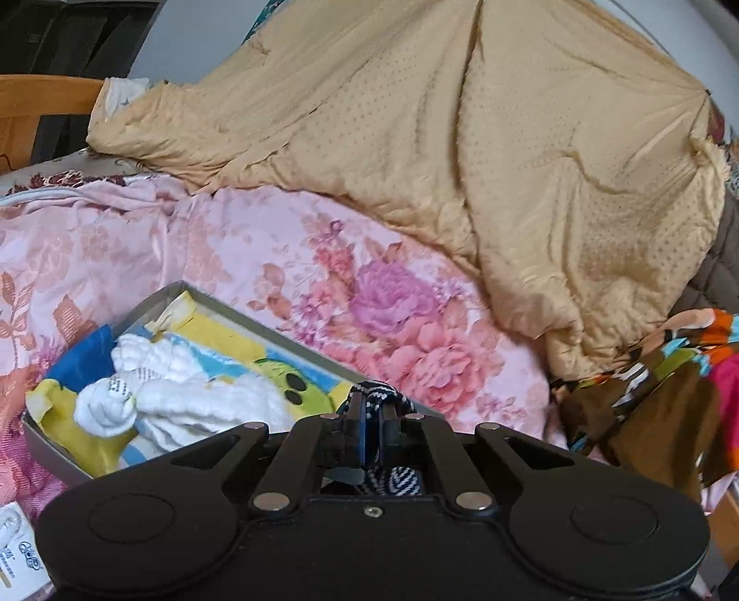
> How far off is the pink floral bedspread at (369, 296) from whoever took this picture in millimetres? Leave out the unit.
457
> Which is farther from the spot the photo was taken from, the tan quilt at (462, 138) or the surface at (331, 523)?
tan quilt at (462, 138)
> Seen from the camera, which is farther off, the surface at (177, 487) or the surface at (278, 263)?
surface at (278, 263)
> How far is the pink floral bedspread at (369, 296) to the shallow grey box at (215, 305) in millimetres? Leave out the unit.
202
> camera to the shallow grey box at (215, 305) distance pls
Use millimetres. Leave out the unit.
337
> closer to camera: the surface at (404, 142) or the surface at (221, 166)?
surface at (221, 166)
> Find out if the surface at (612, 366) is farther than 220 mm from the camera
Yep.
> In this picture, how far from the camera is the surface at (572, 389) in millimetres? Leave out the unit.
490
